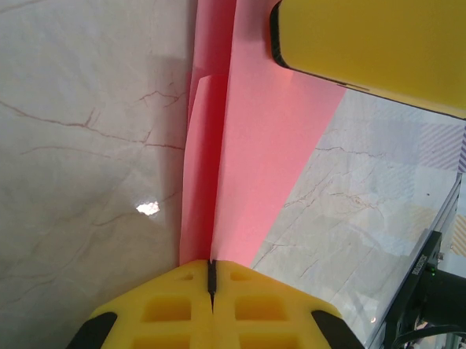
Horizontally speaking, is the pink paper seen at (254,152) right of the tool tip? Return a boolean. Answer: True
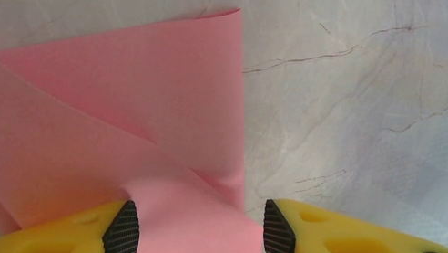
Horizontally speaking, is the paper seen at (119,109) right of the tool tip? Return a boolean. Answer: False
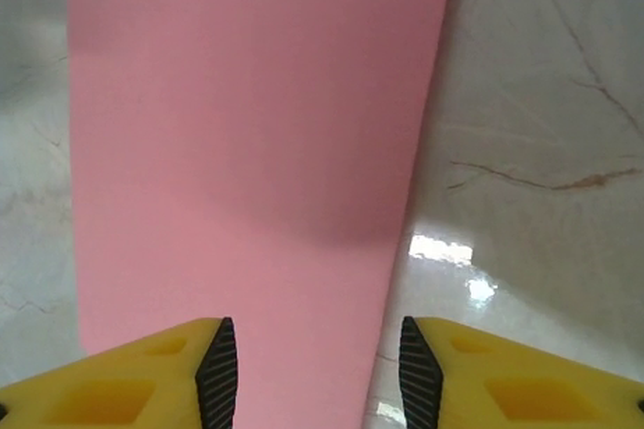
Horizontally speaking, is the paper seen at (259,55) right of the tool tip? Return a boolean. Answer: False
